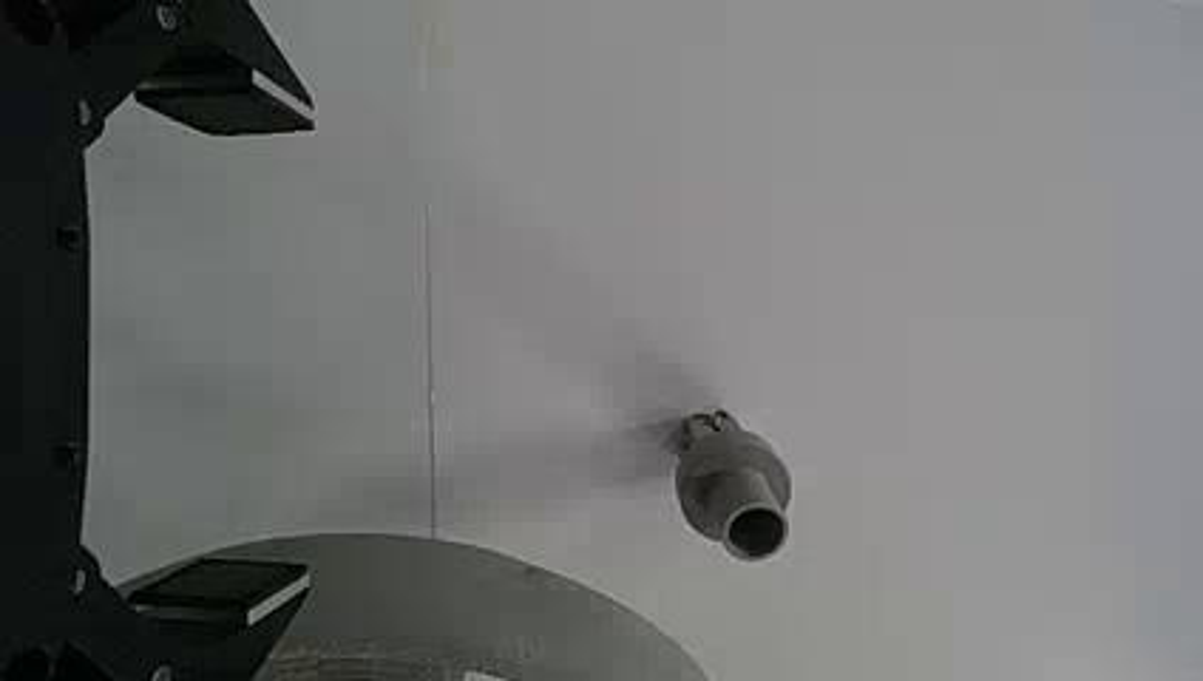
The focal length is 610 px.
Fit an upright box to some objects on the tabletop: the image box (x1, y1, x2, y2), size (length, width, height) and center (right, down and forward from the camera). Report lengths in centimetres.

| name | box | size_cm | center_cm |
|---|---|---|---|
| gray metal pipe fitting | [675, 411, 792, 562] | [6.4, 5.6, 11.3] | [7.8, 8.4, 38.8] |

